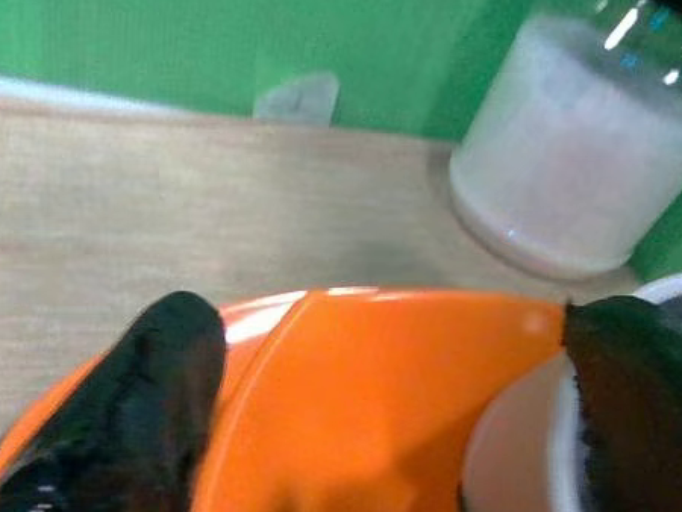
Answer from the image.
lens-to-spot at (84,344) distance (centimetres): 20.6
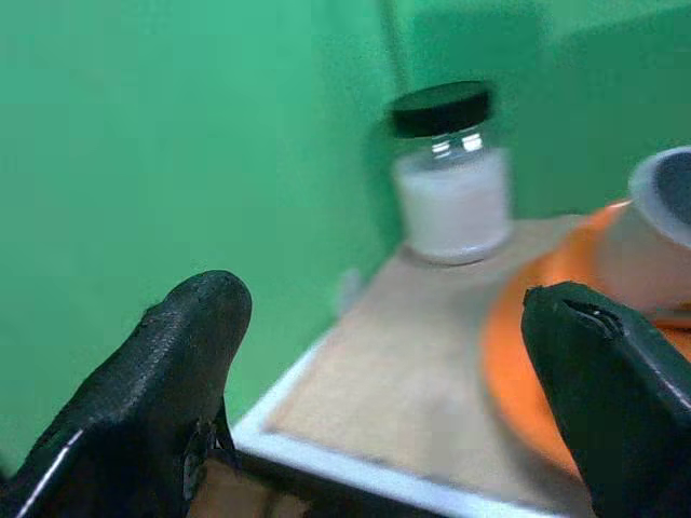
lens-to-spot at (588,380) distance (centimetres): 7.6
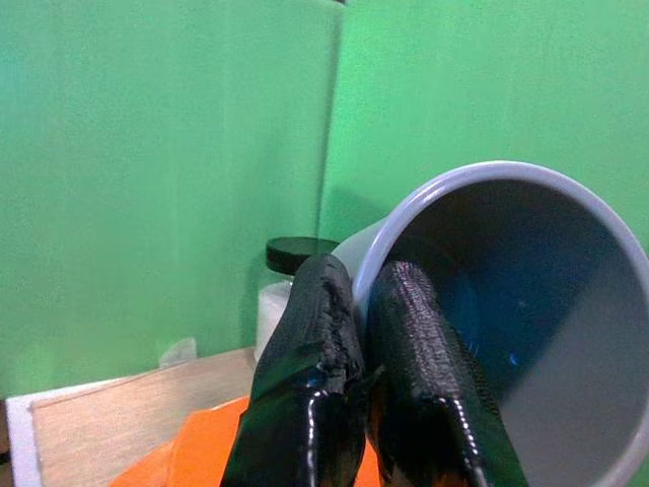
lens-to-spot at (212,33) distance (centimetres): 45.3
